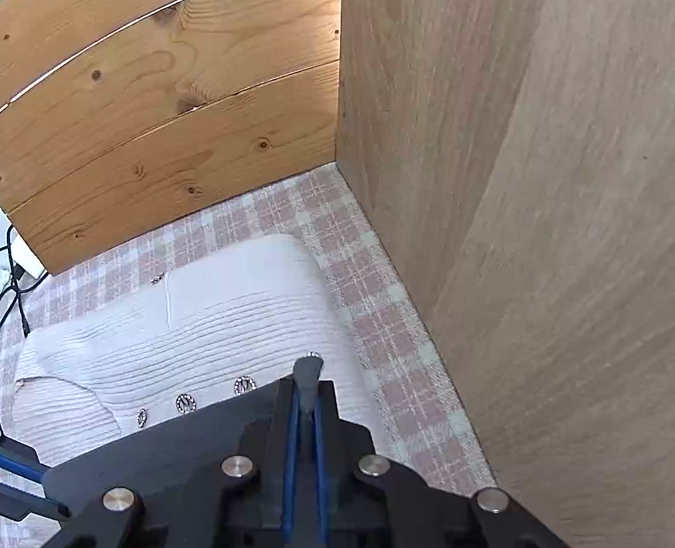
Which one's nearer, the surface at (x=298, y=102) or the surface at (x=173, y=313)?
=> surface at (x=173, y=313)
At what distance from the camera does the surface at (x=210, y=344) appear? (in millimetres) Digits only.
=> 198
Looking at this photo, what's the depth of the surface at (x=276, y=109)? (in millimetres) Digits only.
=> 283
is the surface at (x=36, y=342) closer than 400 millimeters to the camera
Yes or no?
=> Yes.
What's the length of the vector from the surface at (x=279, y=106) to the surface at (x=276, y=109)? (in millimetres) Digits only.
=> 3
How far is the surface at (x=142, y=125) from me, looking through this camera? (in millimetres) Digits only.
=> 260
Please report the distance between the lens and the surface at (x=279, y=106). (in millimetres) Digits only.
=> 283
